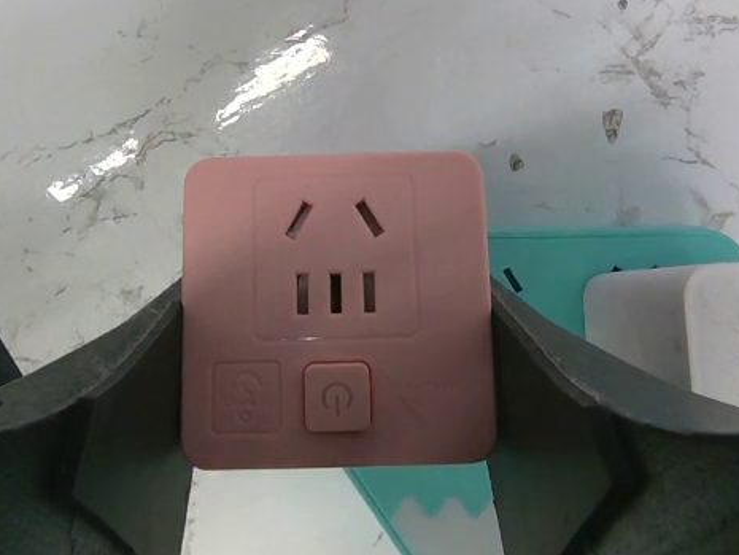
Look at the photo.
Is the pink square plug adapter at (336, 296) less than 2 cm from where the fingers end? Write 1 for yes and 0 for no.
0

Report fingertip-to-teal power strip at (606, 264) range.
roughly 8.0 cm

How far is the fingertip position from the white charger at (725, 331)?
roughly 8.1 cm

